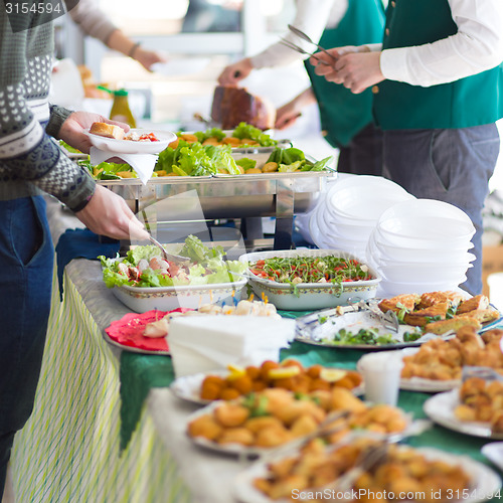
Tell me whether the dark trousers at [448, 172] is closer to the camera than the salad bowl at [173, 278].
no
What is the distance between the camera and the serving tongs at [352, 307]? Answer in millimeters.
~2225 millimeters
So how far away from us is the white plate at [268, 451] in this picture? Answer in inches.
~62.8 inches
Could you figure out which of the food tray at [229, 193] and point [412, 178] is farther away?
point [412, 178]
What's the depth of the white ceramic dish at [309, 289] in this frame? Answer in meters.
~2.272 meters
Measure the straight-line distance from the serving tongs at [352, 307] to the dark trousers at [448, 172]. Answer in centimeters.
~112.4 centimeters
